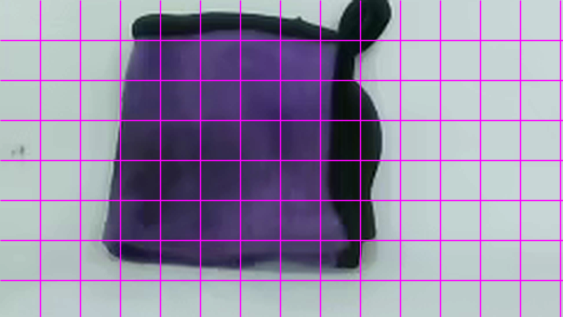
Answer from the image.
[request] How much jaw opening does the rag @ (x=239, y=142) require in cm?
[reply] 11.1 cm
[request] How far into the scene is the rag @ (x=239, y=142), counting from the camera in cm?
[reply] 58.6 cm
